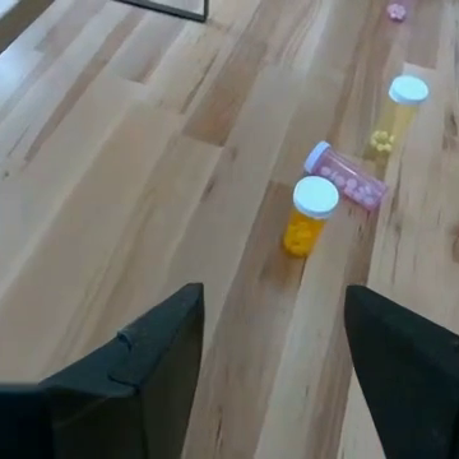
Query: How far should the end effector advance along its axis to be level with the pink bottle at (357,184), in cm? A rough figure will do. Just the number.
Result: 22
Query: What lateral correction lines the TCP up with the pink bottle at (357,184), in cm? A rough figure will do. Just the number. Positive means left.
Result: -8
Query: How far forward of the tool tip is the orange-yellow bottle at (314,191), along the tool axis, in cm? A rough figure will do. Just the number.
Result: 15
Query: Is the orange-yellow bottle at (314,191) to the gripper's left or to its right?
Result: right
